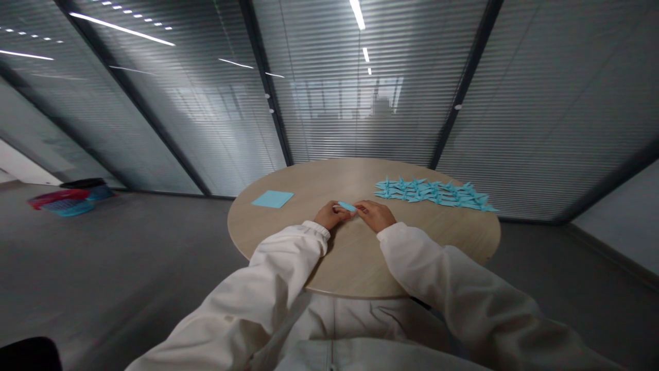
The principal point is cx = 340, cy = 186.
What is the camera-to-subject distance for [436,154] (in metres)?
1.094

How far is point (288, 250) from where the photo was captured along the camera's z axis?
295mm

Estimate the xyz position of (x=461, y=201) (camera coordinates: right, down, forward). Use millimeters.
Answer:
(379, 64, 517)

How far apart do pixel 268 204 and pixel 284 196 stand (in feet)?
0.210

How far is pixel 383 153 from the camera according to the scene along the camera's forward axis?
1.243m

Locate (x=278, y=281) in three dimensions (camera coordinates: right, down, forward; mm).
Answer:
(-97, 197, 257)

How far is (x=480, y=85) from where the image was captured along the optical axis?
2.694 ft

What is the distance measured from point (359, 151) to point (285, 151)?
567mm

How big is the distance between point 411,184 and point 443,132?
26.63 inches

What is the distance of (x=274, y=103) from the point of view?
3.465 feet

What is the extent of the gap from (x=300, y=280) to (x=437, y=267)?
0.227 metres

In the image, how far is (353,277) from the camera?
0.993 feet

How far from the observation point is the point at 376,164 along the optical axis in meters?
0.789

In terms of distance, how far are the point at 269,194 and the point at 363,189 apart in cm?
33.5

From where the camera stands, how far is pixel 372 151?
4.015 ft

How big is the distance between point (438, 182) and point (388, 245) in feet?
1.473

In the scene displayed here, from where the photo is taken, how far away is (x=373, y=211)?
359 mm

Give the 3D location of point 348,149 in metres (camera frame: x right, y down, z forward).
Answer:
(0.053, -0.358, 1.197)
